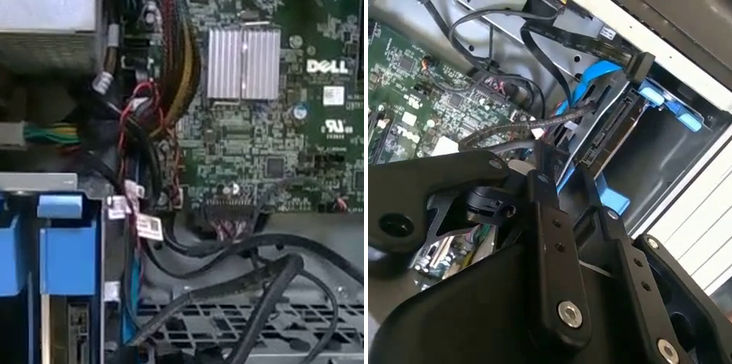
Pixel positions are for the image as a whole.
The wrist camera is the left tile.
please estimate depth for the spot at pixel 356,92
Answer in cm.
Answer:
36.0 cm
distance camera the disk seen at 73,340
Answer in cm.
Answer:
21.3 cm
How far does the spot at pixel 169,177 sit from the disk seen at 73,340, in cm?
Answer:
15.2 cm
